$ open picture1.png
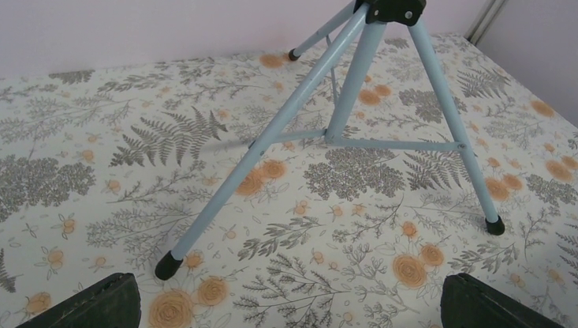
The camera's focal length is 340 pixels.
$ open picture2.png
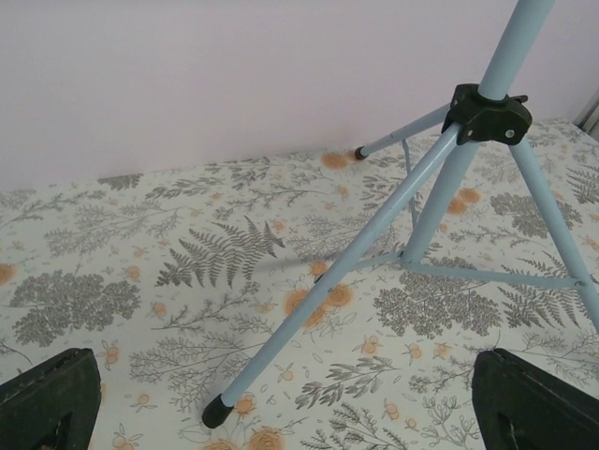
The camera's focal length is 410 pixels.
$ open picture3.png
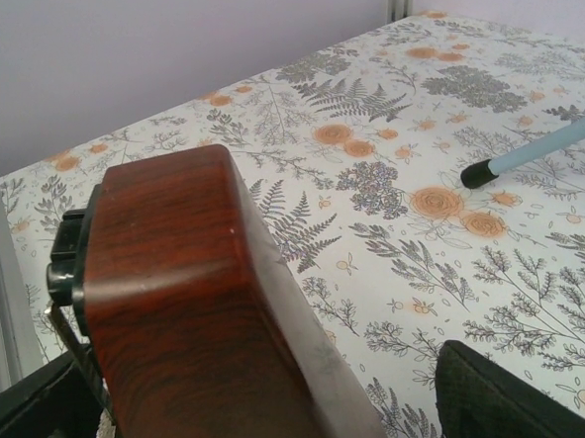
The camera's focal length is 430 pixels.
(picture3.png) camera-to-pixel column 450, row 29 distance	66 cm.
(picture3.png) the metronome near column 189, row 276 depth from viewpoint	6 cm.
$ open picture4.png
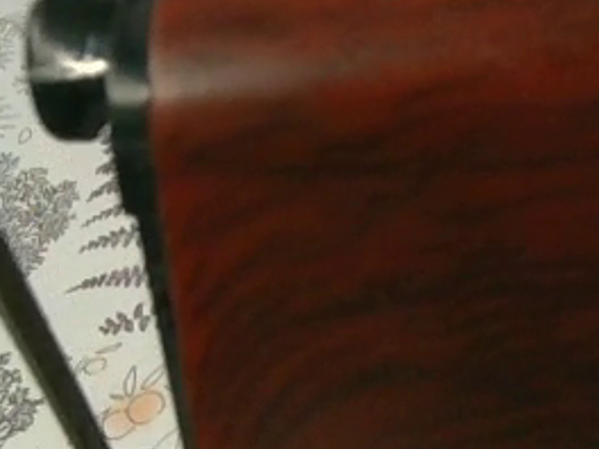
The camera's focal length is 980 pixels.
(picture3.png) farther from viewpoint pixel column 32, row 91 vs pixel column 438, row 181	Pixel column 32, row 91.
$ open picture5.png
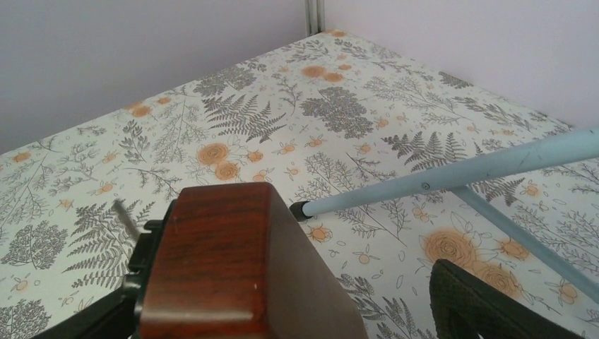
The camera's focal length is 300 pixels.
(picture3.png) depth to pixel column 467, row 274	30 cm.
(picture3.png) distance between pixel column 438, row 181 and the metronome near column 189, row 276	35 cm.
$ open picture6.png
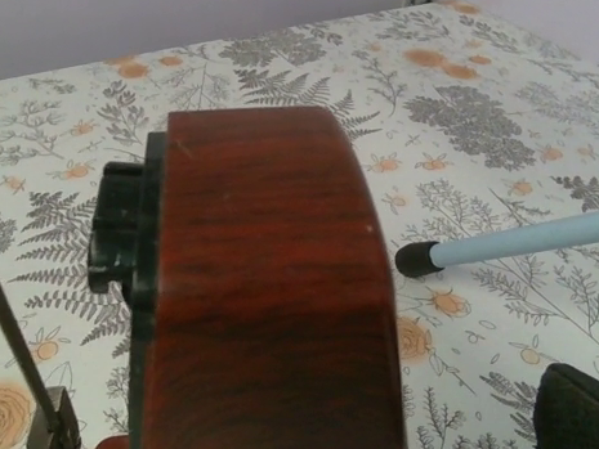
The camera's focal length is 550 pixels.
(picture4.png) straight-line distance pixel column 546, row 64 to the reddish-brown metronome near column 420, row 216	1 cm.
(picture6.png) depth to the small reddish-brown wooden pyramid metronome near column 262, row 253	6 cm.
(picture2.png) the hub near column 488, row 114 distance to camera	29 cm.
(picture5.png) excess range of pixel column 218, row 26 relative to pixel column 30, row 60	13 cm.
